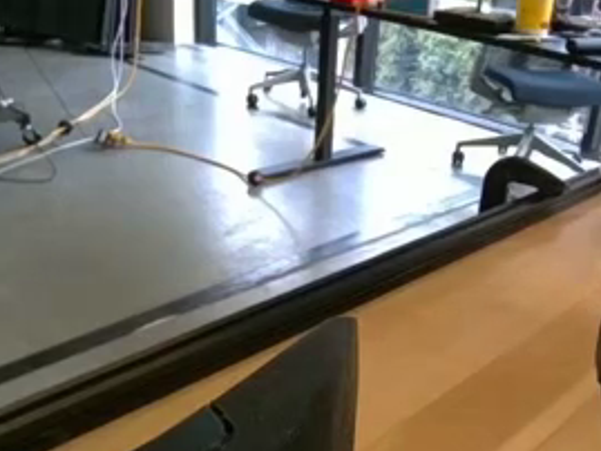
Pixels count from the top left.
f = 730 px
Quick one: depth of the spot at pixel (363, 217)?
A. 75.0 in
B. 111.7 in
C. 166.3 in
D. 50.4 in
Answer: B
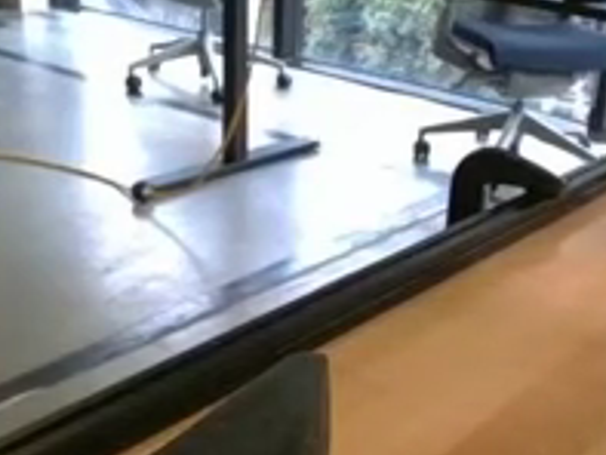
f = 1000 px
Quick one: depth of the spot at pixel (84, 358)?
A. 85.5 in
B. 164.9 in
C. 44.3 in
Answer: A
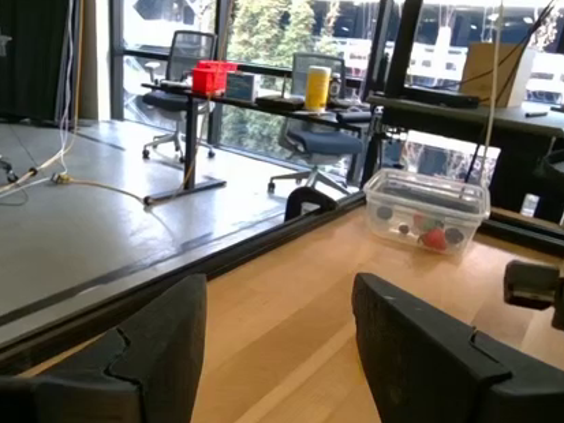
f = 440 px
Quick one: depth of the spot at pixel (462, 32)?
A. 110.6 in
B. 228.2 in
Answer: A
